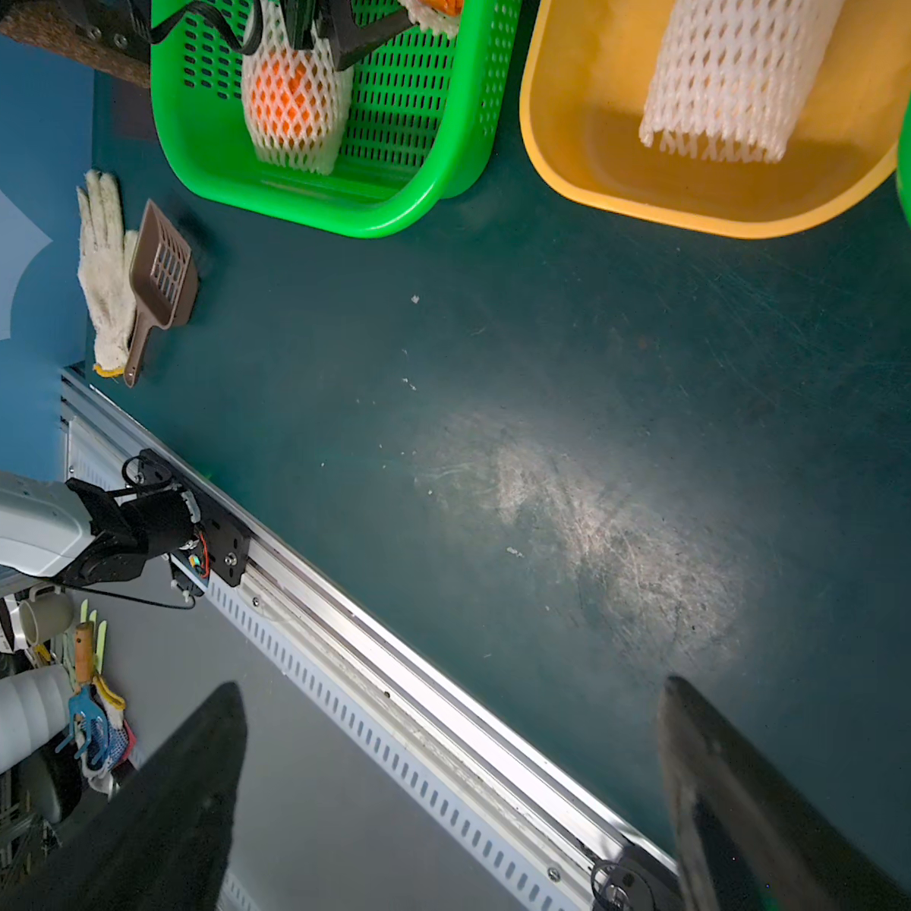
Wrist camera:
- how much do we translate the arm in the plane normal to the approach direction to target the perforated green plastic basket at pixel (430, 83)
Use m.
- Left: 0.009 metres, up: 0.129 metres.
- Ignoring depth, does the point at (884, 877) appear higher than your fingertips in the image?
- No.
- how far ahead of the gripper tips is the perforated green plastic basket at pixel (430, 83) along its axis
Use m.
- 0.352 metres.
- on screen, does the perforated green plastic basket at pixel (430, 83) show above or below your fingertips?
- Above.
